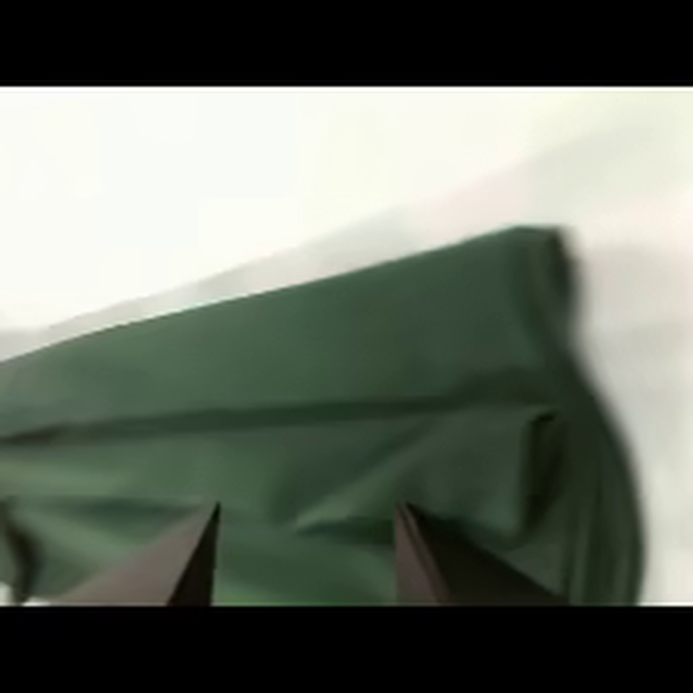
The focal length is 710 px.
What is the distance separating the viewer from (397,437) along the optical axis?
0.680ft

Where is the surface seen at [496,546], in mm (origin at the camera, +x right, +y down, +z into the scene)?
(55, 45, 198)

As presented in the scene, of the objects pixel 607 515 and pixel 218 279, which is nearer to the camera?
pixel 607 515

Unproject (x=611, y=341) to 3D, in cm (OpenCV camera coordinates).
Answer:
(7.2, -1.0, 16.5)

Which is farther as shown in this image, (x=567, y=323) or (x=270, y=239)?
(x=270, y=239)

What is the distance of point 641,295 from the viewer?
15.7 cm

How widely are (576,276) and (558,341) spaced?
0.016 meters

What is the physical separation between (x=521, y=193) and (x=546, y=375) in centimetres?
4.5

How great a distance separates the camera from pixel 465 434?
195 mm

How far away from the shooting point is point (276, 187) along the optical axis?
23.1cm

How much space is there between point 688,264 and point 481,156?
0.181 feet

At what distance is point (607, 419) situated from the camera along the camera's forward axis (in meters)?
0.170

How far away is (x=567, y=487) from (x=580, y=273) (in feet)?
0.180

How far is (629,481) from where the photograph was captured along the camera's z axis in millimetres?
170

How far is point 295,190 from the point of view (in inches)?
8.87

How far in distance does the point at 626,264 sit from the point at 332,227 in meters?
0.091

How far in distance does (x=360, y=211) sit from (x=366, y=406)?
5.8 cm

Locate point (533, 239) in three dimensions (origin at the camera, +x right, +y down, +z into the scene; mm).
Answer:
(56, -35, 170)

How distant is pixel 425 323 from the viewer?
0.631ft

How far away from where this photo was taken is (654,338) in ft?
0.516

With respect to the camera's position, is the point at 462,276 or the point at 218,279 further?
the point at 218,279
